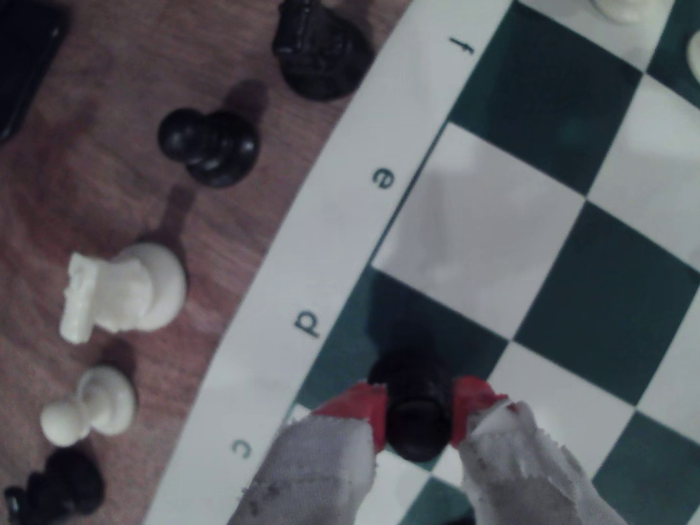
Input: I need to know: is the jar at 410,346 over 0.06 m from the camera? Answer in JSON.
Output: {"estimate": null}
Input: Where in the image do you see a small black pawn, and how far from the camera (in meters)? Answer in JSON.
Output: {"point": [413, 376], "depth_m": 0.116}
